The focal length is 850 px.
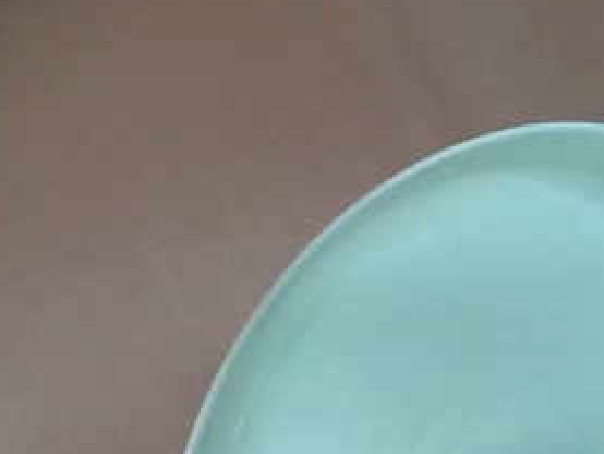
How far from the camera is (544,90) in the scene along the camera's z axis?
33.1 centimetres

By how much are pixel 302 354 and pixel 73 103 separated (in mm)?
324

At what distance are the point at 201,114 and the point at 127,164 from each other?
2.14 inches

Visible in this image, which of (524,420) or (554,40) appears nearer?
(524,420)

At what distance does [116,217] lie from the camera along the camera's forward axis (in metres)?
0.443

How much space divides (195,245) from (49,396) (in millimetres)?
152

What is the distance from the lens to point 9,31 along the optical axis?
46.1 centimetres

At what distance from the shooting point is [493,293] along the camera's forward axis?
0.175 meters

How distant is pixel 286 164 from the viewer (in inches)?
15.31

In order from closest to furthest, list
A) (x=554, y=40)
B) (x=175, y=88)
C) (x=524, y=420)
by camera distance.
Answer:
(x=524, y=420)
(x=554, y=40)
(x=175, y=88)

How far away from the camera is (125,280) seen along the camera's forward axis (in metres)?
0.447

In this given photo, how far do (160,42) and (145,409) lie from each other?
0.195 m

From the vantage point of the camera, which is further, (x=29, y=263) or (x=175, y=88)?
(x=29, y=263)

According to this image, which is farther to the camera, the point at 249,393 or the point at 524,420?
the point at 524,420

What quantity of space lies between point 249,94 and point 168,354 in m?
0.144

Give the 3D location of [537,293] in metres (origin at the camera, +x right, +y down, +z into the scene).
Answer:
(0.048, 0.014, 0.178)

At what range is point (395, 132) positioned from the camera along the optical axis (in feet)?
1.186

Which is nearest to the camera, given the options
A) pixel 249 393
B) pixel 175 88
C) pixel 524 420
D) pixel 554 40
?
pixel 249 393

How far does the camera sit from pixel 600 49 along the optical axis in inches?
12.57

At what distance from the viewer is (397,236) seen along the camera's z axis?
0.546ft

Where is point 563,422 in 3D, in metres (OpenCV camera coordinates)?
(0.055, 0.041, 0.181)

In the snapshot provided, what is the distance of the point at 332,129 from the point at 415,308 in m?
0.215

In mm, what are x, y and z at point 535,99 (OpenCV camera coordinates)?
(88, -48, 333)
